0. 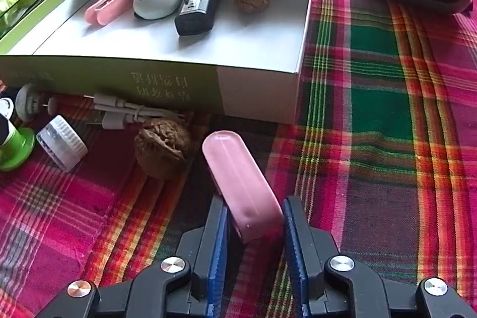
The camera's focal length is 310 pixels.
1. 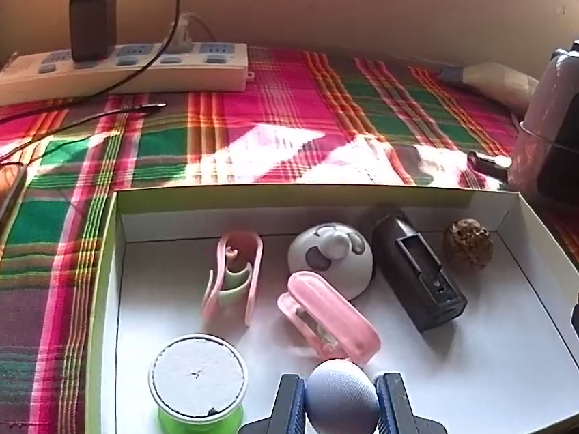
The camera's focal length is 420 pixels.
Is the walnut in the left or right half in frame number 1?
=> right
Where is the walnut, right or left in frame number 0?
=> left
